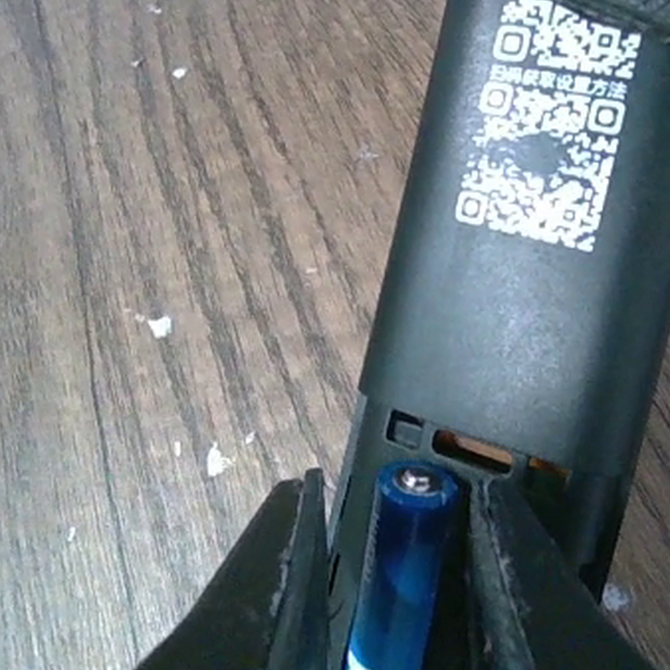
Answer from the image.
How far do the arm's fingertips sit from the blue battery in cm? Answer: 0.6 cm
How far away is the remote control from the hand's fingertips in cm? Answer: 3.3 cm
